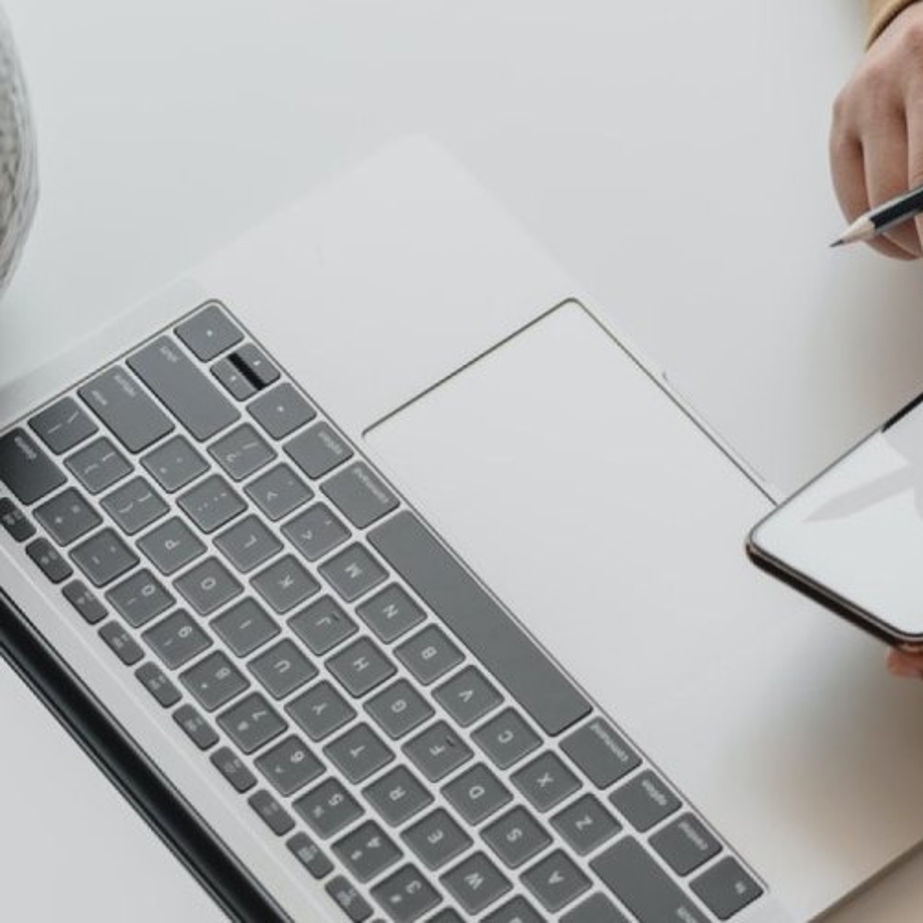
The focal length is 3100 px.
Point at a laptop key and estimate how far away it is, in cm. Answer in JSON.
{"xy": [479, 623], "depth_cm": 97.9}
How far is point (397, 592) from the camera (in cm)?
98.6
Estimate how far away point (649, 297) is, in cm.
106.4
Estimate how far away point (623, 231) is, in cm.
107.9
